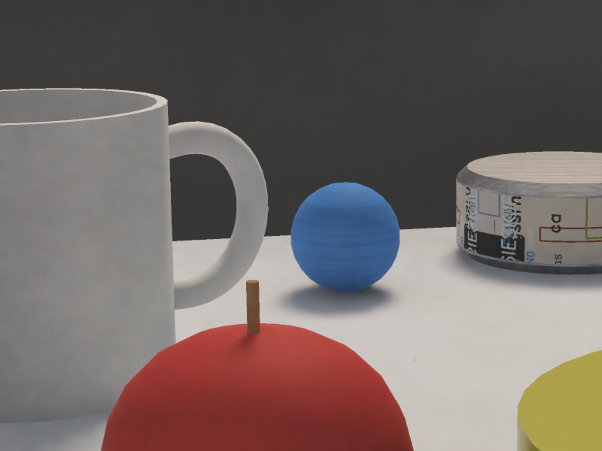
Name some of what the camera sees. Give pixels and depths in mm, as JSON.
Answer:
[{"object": "ball", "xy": [345, 237], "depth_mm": 542}]

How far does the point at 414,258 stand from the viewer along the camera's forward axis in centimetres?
61.6

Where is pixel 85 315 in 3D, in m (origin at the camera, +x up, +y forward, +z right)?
(-0.025, 0.425, -0.059)

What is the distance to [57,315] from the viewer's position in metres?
0.422

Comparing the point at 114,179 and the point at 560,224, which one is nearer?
the point at 114,179

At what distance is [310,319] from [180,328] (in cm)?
4.4

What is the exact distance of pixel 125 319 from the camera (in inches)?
17.06

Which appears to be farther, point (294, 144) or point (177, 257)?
point (294, 144)

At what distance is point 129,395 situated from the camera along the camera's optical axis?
29.5 centimetres

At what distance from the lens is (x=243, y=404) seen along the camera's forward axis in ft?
0.917

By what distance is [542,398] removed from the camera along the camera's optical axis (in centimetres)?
28.6

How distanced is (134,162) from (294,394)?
0.162 m

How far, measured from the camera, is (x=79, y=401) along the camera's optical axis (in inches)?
16.88

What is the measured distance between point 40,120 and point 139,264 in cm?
8.0

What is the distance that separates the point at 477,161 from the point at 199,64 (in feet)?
1.108

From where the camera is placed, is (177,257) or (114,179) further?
(177,257)

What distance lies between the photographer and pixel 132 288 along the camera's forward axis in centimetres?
43.4

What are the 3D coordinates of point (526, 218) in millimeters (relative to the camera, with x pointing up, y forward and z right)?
(3, 580, 85)
